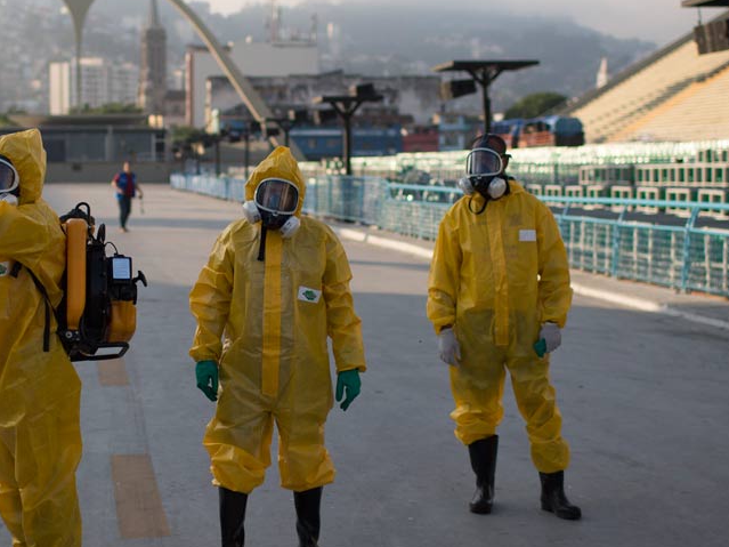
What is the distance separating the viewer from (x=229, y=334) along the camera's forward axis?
499 cm

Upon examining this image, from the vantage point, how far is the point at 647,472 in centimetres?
680

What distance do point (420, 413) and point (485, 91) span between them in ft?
42.5

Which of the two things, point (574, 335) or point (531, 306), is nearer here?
point (531, 306)

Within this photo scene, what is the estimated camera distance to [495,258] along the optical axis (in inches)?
233

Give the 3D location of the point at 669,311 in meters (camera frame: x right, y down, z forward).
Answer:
(3.64, 0.45, 13.79)

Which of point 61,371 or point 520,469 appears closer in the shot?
point 61,371

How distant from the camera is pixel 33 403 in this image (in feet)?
14.0

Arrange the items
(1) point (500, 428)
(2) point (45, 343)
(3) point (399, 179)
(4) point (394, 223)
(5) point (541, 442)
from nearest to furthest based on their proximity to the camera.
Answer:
1. (2) point (45, 343)
2. (5) point (541, 442)
3. (1) point (500, 428)
4. (4) point (394, 223)
5. (3) point (399, 179)

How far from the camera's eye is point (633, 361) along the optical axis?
10714 millimetres

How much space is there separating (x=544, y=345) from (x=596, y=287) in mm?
10684

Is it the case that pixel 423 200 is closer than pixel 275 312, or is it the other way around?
pixel 275 312

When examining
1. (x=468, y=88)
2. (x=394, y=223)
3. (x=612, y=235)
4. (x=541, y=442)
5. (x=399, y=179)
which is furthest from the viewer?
(x=399, y=179)

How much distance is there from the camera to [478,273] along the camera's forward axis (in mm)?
5930

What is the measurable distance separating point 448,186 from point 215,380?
2104cm

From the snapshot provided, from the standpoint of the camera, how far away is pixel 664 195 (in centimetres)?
2543

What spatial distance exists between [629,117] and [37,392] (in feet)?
178

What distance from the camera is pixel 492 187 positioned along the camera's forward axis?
594cm

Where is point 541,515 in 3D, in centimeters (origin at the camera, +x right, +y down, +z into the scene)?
(91, 126, 591)

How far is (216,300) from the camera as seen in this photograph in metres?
4.94

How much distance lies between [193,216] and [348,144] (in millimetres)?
7872

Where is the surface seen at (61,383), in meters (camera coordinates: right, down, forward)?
(-1.20, 0.43, 4.34)

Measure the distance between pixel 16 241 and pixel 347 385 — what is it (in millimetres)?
1634
